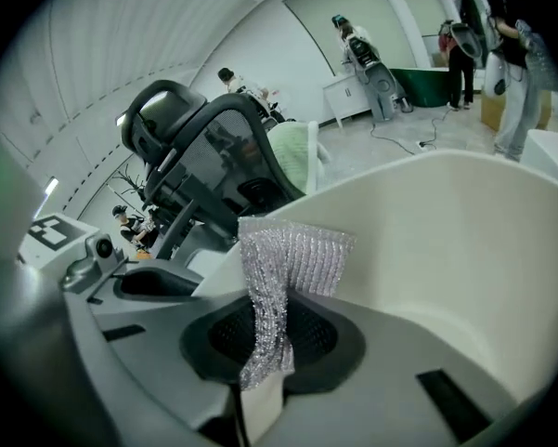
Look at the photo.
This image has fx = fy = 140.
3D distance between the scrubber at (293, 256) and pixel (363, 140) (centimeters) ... 206.4
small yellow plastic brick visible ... No.
